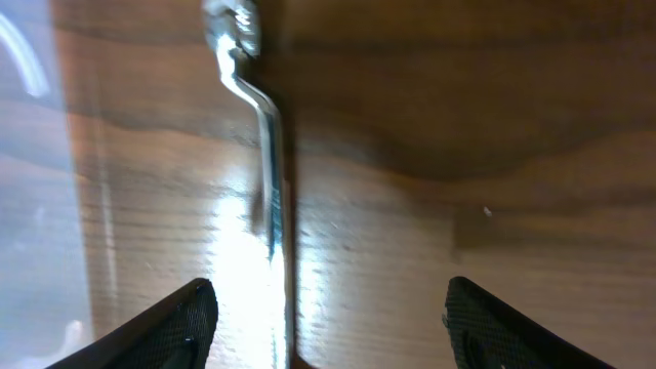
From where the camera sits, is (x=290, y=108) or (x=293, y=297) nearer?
(x=290, y=108)

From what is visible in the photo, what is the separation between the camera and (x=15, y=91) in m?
0.105

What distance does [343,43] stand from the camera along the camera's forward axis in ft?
0.307

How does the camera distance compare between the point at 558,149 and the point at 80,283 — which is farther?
the point at 80,283

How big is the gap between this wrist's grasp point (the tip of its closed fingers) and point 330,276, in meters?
0.024

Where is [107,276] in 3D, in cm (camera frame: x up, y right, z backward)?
(-3.6, -8.4, -12.7)

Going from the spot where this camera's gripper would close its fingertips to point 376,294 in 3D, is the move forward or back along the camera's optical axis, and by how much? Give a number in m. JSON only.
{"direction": "forward", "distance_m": 0.025}

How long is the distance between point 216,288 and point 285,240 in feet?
0.114

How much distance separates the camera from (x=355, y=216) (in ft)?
0.363

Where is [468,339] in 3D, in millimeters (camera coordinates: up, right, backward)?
(-39, 36, -82)

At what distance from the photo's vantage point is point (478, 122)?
0.098m

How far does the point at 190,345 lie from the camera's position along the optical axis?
0.268ft

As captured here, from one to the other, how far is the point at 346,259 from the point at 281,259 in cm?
2.3

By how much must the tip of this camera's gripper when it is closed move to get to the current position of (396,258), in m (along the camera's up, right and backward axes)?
(0.009, 0.025, -0.020)

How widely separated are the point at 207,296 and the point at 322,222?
4.2cm

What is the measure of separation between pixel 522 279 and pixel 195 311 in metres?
0.105

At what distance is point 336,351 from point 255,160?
0.081 metres

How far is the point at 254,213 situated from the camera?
11.3 centimetres

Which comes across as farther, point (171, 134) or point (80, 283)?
point (80, 283)

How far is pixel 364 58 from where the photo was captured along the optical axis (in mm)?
94

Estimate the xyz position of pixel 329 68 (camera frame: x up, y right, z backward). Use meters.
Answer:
(0.033, 0.001, -0.096)

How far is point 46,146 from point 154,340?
0.088m

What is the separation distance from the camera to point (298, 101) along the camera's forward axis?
100 mm

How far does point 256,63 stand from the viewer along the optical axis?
9.7cm

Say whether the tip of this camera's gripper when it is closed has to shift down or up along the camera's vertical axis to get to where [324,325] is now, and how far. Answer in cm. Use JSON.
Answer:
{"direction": "down", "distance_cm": 1.9}
